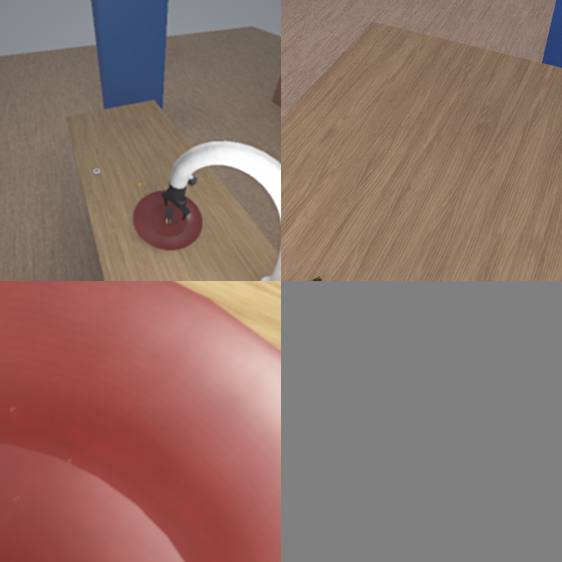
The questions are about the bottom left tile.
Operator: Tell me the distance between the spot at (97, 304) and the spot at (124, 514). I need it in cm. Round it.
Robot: approx. 6 cm
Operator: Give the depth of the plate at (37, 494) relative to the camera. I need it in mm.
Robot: approx. 152 mm
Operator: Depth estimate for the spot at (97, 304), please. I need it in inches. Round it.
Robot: approx. 6 in
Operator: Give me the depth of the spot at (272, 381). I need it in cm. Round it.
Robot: approx. 15 cm
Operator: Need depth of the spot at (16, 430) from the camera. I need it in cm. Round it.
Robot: approx. 15 cm
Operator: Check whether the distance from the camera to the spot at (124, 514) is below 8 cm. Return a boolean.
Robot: false
